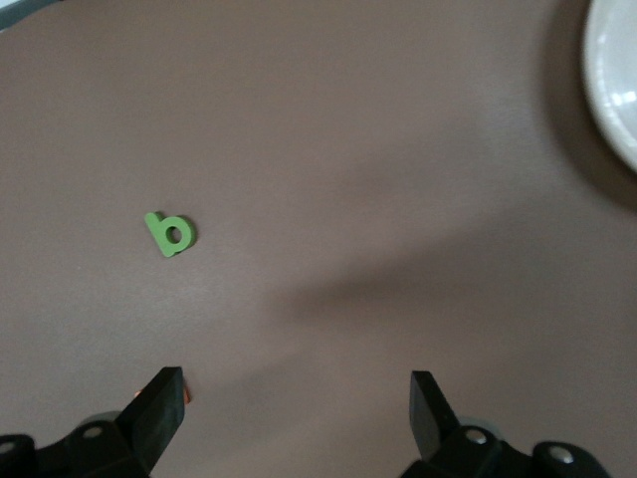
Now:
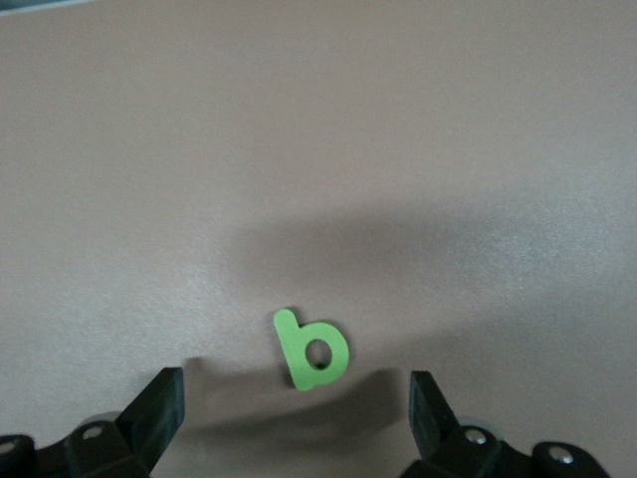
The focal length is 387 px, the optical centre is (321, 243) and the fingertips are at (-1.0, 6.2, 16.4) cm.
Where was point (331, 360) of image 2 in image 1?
[182, 237]
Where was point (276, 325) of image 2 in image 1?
[147, 223]
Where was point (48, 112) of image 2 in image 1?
out of view
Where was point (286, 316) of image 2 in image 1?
[151, 216]
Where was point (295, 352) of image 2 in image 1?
[160, 236]
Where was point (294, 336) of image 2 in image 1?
[157, 226]
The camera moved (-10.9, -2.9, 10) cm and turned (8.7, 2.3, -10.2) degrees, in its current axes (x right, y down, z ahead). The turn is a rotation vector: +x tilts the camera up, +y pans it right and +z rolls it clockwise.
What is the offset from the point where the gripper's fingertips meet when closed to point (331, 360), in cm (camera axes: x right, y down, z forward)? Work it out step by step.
Match in image 1: (182, 237)
Lens distortion: small
Corrected for the turn = (182, 237) rotated by (-8.7, -2.3, 10.2) degrees = (162, 270)
Parallax in x = 162 − 331 = -169 px
Pixels from centre = 162 − 321 = -159 px
Depth = (focal length × move right − pixels from centre × move ahead) ÷ parallax = (387 × (-10.9) − (-159) × 10) ÷ (-169) = (-4218.3 − (-1590)) ÷ (-169) = -2628.3 ÷ (-169) = 15.6 cm
Right of the camera = (x − centre x) × depth ÷ focal length = (331 − 321) × 15.6 ÷ 387 = 0.4 cm
Down from the camera = (y − centre y) × depth ÷ focal length = (360 − 243) × 15.6 ÷ 387 = 4.7 cm
Offset = (right, down, depth) − fingertips = (0.4, 4.7, 15.6) − (-1.0, 6.2, 16.4) = (1.4, -1.5, -0.8) cm
Between the fingers? maybe
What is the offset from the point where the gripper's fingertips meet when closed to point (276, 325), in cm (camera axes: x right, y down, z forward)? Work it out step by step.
Match in image 1: (147, 223)
Lens distortion: small
Corrected for the turn = (147, 223) rotated by (-8.7, -2.3, 10.2) degrees = (130, 249)
Parallax in x = 130 − 276 = -146 px
Pixels from centre = 130 − 321 = -191 px
Depth = (focal length × move right − pixels from centre × move ahead) ÷ parallax = (387 × (-10.9) − (-191) × 10) ÷ (-146) = (-4218.3 − (-1910)) ÷ (-146) = -2308.3 ÷ (-146) = 15.8 cm
Right of the camera = (x − centre x) × depth ÷ focal length = (276 − 321) × 15.8 ÷ 387 = -1.8 cm
Down from the camera = (y − centre y) × depth ÷ focal length = (325 − 243) × 15.8 ÷ 387 = 3.3 cm
Offset = (right, down, depth) − fingertips = (-1.8, 3.3, 15.8) − (-1.0, 6.2, 16.4) = (-0.8, -2.9, -0.6) cm
Between the fingers? no
